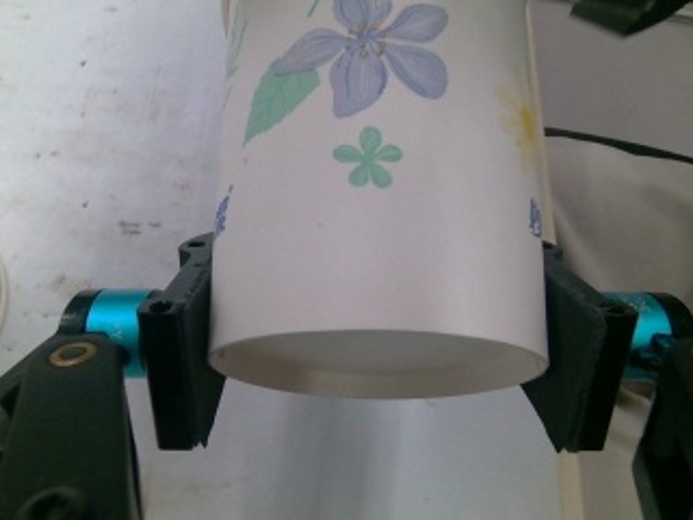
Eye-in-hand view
Please verify whether the lens is less than 2.4 cm from the flowered cup near (382,204). Reply YES or NO. NO
What's the depth to the spot at pixel (475,488)? approx. 16.2 cm
Report the depth value at the spot at pixel (626,347). approx. 6.7 cm
Distance of the spot at pixel (616,375) from camera < 10 cm? Reply YES or NO. YES
Tell me how far into the scene the spot at pixel (432,269) sits, measured from the camera. approx. 5.6 cm
How far away does the spot at pixel (657,191) sit from the point where this was shot? approx. 37.3 cm
Depth estimate for the spot at pixel (425,237), please. approx. 5.7 cm
How far off is the spot at pixel (87,85) from whoever took this picture? approx. 19.7 cm
